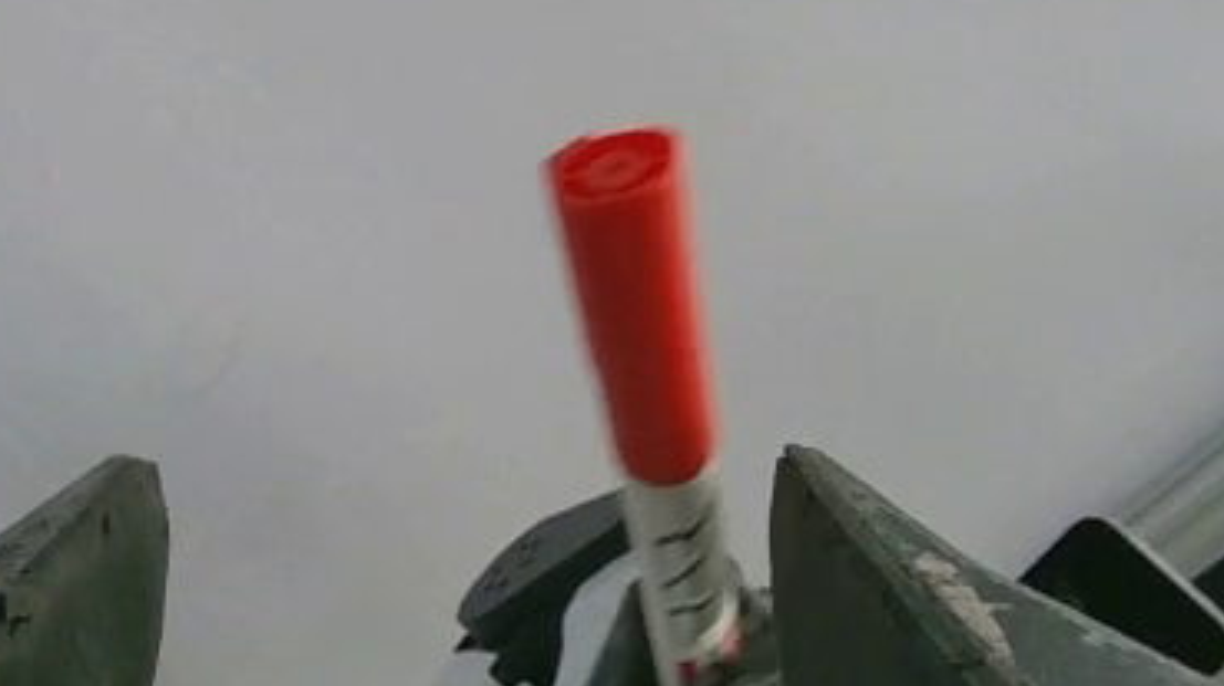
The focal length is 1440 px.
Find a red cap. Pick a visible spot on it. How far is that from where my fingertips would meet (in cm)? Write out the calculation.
Where the fingertips would meet: pixel (462, 479), depth: about 14.9 cm
Red cap: pixel (618, 180), depth: about 12.2 cm
Forward = object depth - fingertip depth = 12.2 - 14.9 = -2.7 cm
Right of the fingertips: about 1.4 cm
Down from the fingertips: about -2.9 cm
Distance = sqrt(forward^2 + right^2 + down^2) = sqrt((-2.7)^2 + 1.4^2 + (-2.9)^2) = 4.2 cm
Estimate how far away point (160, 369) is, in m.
0.752
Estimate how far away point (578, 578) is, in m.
0.546
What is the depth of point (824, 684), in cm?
12.2
